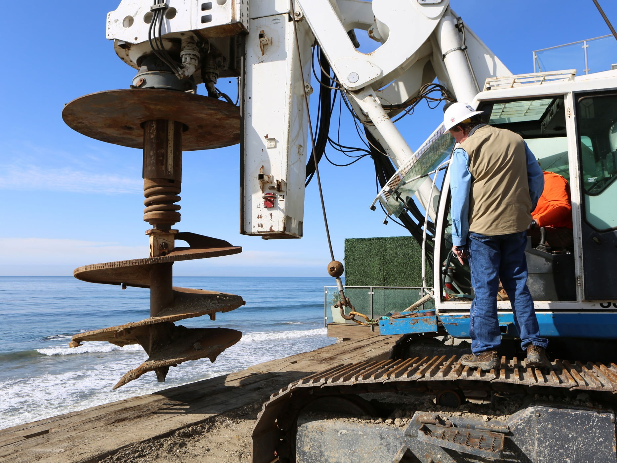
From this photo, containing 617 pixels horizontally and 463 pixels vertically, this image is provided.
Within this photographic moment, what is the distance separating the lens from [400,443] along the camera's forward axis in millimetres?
2496

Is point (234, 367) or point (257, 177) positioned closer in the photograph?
point (257, 177)

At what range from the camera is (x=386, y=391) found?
2638 mm

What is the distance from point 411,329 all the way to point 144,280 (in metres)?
2.49

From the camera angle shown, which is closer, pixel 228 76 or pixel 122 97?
pixel 122 97

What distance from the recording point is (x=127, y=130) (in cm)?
455

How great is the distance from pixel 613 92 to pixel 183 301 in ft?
11.8

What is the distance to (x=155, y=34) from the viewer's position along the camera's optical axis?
4106mm

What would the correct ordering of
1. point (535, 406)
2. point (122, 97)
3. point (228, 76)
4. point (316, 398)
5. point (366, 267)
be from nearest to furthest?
point (535, 406)
point (316, 398)
point (122, 97)
point (228, 76)
point (366, 267)

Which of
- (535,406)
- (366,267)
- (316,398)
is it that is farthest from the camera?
(366,267)

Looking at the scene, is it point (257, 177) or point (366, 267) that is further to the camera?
point (366, 267)

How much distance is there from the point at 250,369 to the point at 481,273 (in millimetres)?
3881

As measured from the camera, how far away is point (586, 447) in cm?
220

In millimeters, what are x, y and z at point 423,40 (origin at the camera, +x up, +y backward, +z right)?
(1745, -4283, 1052)

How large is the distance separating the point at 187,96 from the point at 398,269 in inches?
497

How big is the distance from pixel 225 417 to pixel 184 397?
73 centimetres

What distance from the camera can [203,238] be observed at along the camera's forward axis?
13.9 feet

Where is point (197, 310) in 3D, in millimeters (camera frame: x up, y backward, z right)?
(-641, -3859, -902)

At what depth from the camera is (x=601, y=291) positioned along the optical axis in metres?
2.79

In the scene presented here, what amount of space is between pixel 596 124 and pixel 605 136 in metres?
0.09

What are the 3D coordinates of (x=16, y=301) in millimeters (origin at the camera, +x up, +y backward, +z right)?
(-5225, -35794, -21795)

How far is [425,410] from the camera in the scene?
8.70ft

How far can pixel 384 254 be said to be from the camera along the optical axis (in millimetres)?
15861
